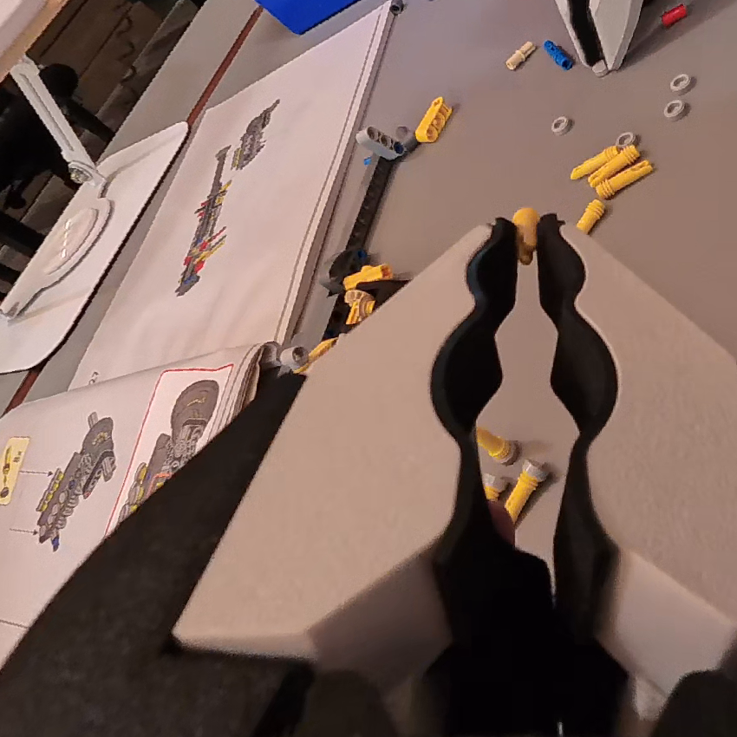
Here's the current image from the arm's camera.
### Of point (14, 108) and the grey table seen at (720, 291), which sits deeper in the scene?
Point (14, 108) lies farther out.

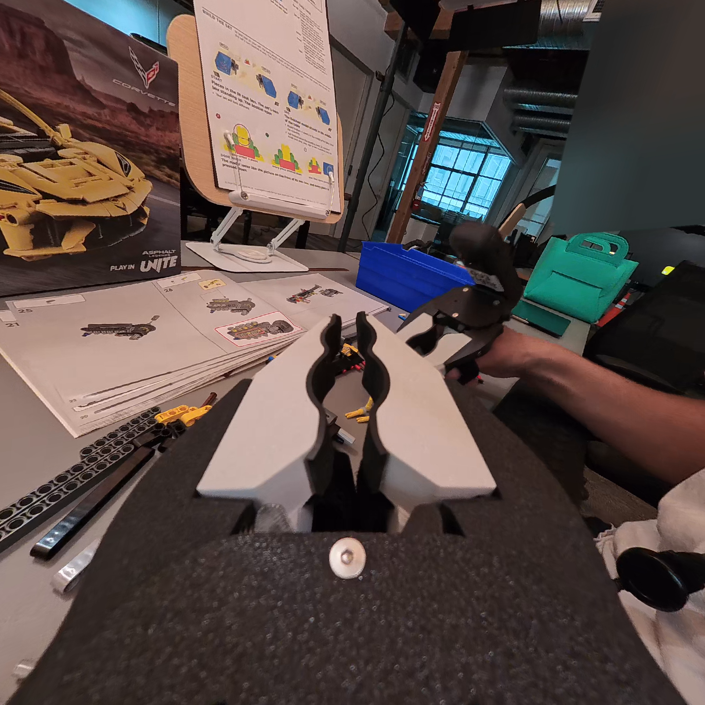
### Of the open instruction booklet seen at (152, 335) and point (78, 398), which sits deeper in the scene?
The open instruction booklet seen at (152, 335) lies farther out.

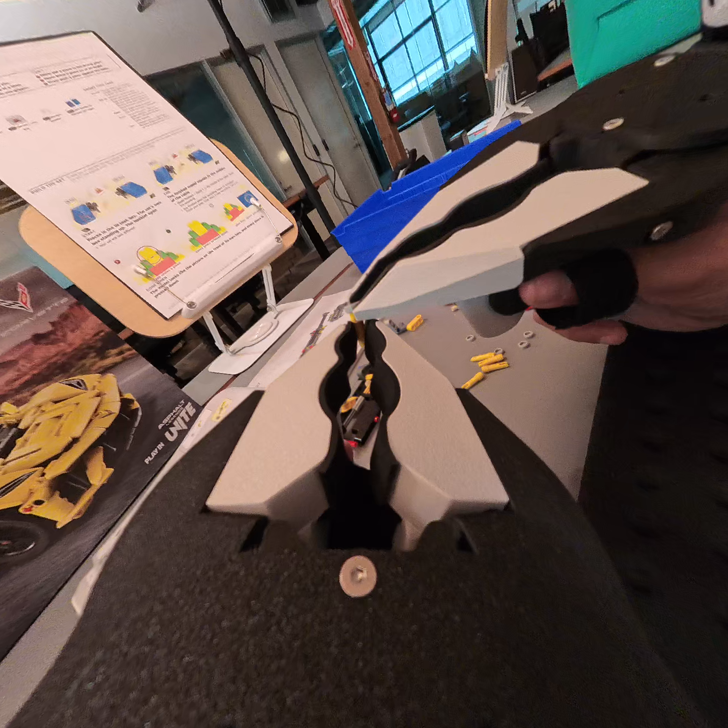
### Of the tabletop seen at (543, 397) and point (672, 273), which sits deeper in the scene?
The tabletop seen at (543, 397) lies farther out.

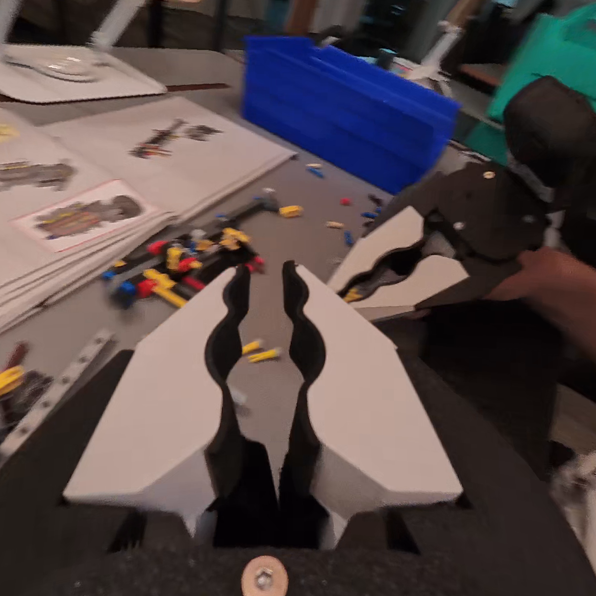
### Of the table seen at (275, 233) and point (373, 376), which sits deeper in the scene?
The table seen at (275, 233) lies farther out.

